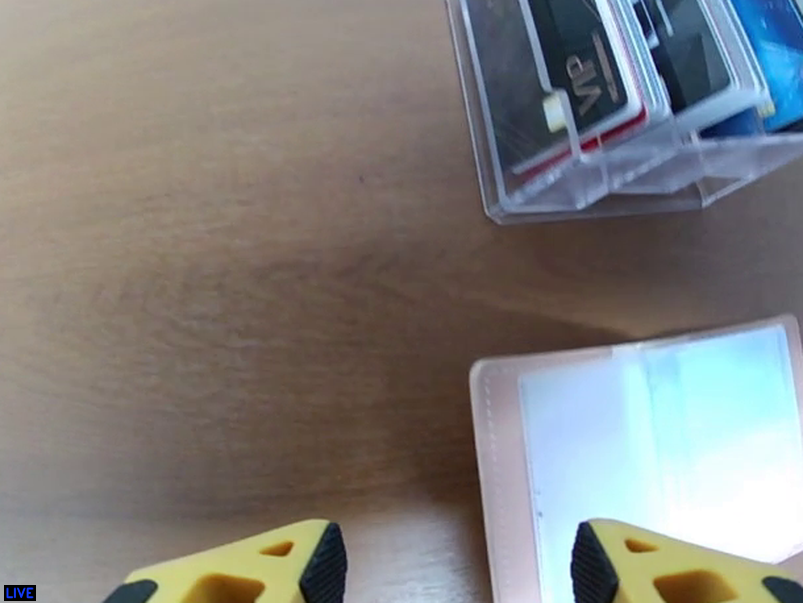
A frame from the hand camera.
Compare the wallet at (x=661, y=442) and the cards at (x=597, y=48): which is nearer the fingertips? The wallet
